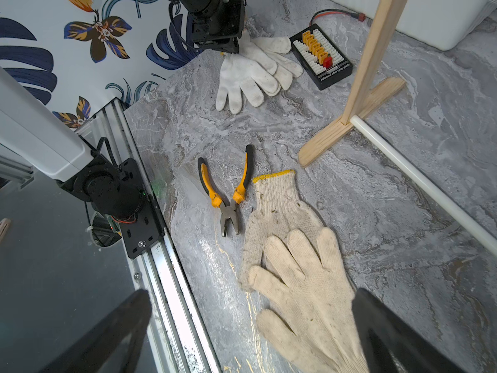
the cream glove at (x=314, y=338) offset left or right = right by 8.1 centimetres
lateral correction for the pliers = left by 4.6 centimetres
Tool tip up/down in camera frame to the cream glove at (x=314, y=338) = down
